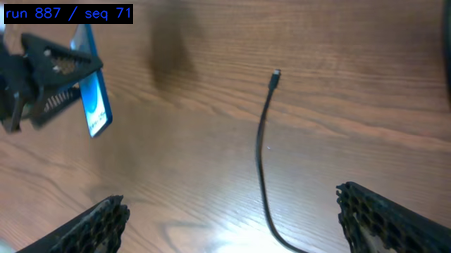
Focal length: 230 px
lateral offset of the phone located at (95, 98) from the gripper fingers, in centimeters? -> left: 17.1
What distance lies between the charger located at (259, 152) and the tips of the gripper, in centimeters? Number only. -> 25.9
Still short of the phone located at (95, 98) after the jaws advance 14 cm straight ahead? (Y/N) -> Y
